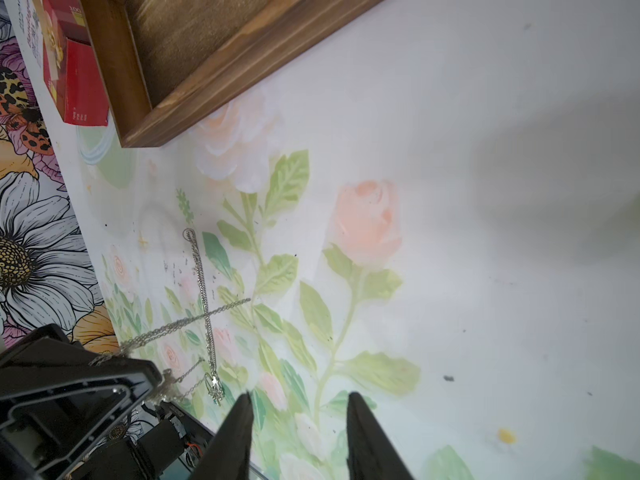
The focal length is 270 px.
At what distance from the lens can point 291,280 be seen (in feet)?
0.704

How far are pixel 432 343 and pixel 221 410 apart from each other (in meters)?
0.325

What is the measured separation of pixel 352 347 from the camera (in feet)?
0.640

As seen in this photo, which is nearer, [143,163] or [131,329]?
[143,163]

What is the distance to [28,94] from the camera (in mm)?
511

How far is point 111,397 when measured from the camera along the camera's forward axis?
14.9cm

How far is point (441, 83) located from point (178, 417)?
1.903ft

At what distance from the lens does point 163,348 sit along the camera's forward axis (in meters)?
0.422

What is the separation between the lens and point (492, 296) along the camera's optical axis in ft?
0.455

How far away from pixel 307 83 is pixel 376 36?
4.4 centimetres

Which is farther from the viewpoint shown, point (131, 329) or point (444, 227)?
point (131, 329)

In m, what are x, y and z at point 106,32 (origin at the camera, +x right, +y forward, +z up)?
(-0.191, 0.230, 0.172)

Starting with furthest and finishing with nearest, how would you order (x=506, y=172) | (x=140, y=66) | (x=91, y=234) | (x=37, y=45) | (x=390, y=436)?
(x=91, y=234)
(x=37, y=45)
(x=140, y=66)
(x=390, y=436)
(x=506, y=172)

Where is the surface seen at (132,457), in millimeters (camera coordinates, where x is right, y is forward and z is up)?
(-278, 362, -299)

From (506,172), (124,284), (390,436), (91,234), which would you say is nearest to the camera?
(506,172)

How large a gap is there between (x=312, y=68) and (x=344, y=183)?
0.065 m

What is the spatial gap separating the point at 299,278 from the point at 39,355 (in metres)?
0.168

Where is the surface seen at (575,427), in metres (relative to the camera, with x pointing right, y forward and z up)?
(0.119, 0.132, -0.082)

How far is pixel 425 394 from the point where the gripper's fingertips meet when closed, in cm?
11.3

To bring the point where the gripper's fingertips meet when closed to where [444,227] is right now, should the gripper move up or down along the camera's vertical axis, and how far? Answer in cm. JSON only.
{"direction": "up", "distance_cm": 6.0}

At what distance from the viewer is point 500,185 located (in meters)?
0.127

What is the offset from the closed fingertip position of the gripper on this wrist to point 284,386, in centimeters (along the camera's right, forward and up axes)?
(-2.9, 16.2, -7.9)

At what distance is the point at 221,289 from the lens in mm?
277

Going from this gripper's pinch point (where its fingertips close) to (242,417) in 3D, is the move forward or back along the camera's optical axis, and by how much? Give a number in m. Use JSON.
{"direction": "back", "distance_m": 0.018}

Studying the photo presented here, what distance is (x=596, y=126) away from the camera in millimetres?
108

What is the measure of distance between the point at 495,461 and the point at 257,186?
8.83 inches

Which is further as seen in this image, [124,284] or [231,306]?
[124,284]
